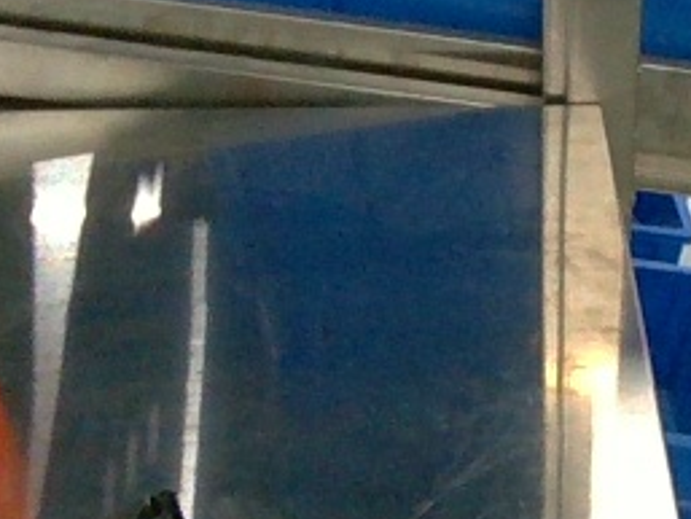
Operator: Is the spot at (x=329, y=122) in excess of 50 cm from the lens?
Robot: Yep.
Operator: Which is further into the scene, the spot at (x=654, y=47) or the spot at (x=305, y=439)?
Robot: The spot at (x=654, y=47).
Operator: Estimate the camera's range to the spot at (x=197, y=84).
Robot: 77.8 cm.
Operator: how far apart the spot at (x=654, y=47) and the spot at (x=654, y=176)
Robot: 10.0 cm.
Operator: The spot at (x=654, y=176) — depth?
Robot: 81.3 cm.
Operator: Looking at this photo, what's the depth of the spot at (x=670, y=116)?
Robot: 77.4 cm.
